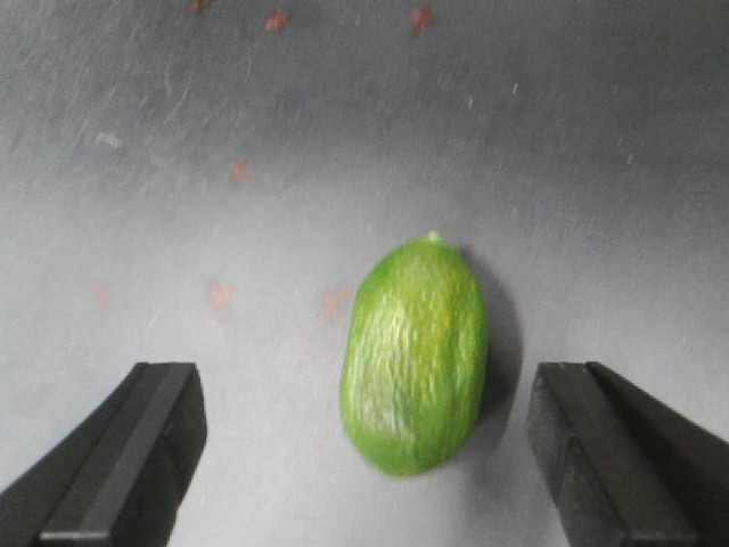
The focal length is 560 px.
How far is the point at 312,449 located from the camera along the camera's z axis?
22.0 cm

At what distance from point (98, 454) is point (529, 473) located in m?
0.157

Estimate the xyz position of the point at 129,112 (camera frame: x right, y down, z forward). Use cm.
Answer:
(-11.5, -7.1, 27.8)

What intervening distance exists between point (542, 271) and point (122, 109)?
213 mm

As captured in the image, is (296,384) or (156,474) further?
(296,384)

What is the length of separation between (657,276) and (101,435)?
0.184m

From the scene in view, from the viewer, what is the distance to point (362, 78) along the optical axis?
0.248 m

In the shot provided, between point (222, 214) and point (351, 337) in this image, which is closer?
point (351, 337)

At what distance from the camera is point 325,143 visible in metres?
0.246

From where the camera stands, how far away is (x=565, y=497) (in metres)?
0.094

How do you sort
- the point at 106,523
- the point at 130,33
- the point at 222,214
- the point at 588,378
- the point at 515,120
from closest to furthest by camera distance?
the point at 106,523
the point at 588,378
the point at 515,120
the point at 222,214
the point at 130,33

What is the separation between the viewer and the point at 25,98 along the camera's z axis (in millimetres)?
297

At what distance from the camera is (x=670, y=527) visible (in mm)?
72

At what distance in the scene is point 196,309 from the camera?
247 mm

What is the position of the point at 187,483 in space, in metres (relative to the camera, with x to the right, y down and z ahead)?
(-0.033, 0.043, 0.106)

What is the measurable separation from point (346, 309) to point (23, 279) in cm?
16.4

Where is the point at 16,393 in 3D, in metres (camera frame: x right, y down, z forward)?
(-0.160, 0.063, 0.262)

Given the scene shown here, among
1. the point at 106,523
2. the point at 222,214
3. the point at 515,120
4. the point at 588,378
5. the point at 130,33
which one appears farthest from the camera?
the point at 130,33

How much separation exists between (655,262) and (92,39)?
11.23 inches

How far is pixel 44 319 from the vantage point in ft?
0.873

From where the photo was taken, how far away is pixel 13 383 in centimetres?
26.3

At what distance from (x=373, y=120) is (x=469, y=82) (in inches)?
1.70

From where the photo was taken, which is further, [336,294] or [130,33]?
[130,33]
